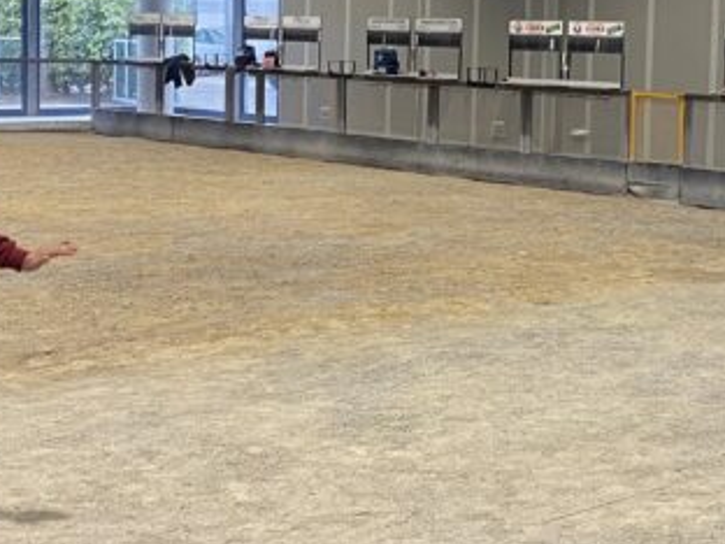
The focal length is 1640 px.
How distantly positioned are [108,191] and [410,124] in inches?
227

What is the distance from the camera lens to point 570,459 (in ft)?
20.9

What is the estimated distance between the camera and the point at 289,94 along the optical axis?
71.5 feet

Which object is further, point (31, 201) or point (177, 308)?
point (31, 201)

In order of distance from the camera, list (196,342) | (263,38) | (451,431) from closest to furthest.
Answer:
(451,431) < (196,342) < (263,38)

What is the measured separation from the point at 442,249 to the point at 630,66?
27.5 feet

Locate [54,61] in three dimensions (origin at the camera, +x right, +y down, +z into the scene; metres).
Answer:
(-4.73, -3.24, 24.98)

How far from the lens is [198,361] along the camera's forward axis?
8.09 meters

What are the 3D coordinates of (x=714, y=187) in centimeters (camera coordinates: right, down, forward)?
(341, -83, 1635)

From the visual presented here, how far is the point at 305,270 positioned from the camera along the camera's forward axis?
36.7 ft

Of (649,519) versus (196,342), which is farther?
(196,342)

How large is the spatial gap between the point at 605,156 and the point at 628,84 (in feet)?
8.85

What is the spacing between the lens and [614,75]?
19823mm

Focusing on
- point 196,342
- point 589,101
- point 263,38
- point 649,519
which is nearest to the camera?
point 649,519

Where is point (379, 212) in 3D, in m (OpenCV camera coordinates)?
(0.16, -0.54, 14.99)

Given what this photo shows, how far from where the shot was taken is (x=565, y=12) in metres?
20.7

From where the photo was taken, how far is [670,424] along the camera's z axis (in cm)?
701

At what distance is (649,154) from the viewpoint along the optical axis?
17.3 m

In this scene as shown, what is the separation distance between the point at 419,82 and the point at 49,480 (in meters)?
14.7

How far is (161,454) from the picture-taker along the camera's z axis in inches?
246

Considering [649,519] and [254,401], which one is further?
[254,401]

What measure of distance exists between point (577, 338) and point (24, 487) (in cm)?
397

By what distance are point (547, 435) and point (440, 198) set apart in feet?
32.3
